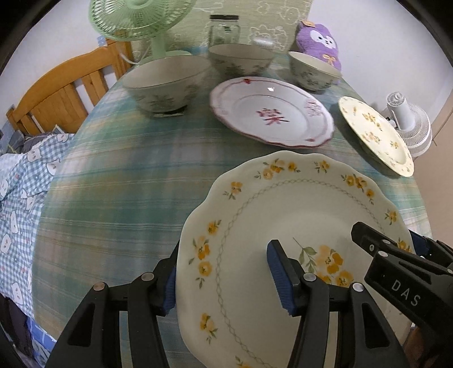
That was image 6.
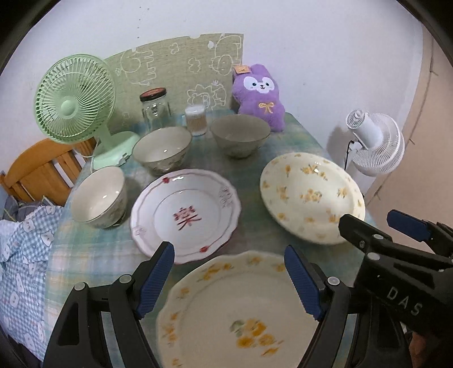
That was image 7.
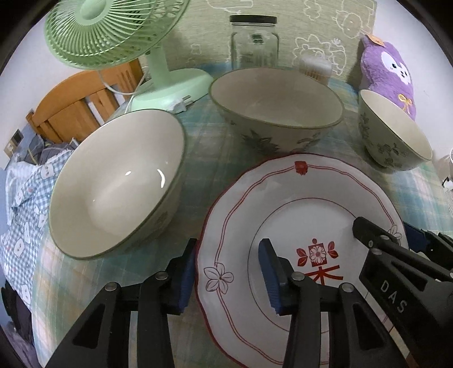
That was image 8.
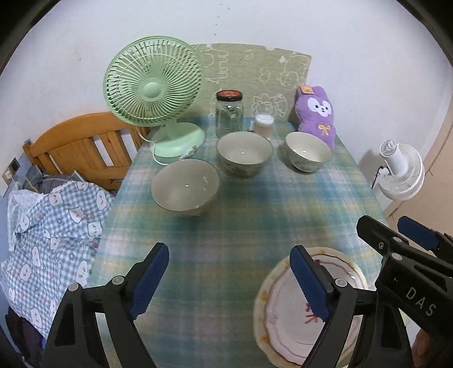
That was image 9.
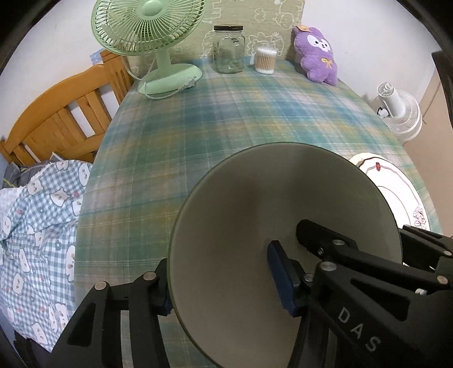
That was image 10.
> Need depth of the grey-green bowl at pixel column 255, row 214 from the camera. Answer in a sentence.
The camera is separated from the grey-green bowl at pixel column 255, row 214 by 11.1 cm.
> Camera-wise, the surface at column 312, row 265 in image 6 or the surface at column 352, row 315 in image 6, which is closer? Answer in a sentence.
Comparing the surface at column 312, row 265 in image 6 with the surface at column 352, row 315 in image 6, the nearer to the camera is the surface at column 352, row 315 in image 6.
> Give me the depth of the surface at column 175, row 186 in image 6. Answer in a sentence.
Relative to the camera, the surface at column 175, row 186 in image 6 sits at a depth of 17.3 cm.
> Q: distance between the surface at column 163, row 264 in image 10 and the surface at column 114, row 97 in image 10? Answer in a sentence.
The surface at column 114, row 97 in image 10 lies at a distance from the surface at column 163, row 264 in image 10 of about 62.6 cm.
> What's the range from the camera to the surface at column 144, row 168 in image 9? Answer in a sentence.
The surface at column 144, row 168 in image 9 has a depth from the camera of 42.2 cm.
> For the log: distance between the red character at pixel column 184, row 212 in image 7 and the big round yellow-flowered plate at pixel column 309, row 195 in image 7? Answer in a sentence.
The distance separating the red character at pixel column 184, row 212 in image 7 and the big round yellow-flowered plate at pixel column 309, row 195 in image 7 is roughly 22.5 cm.
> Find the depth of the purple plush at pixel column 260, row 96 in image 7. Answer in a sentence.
In camera coordinates, the purple plush at pixel column 260, row 96 in image 7 has a depth of 39.6 cm.
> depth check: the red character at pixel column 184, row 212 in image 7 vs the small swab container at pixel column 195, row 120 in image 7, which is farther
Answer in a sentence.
As for the red character at pixel column 184, row 212 in image 7 and the small swab container at pixel column 195, row 120 in image 7, the farther away is the small swab container.
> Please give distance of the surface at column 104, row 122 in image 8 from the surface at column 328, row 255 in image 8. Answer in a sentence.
The surface at column 104, row 122 in image 8 and the surface at column 328, row 255 in image 8 are 74.0 cm apart.
